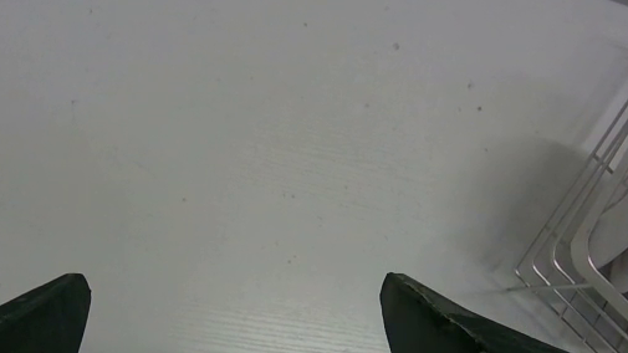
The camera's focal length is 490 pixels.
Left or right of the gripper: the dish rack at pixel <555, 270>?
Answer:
Looks like right.
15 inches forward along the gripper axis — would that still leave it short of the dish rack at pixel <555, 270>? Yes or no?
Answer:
no
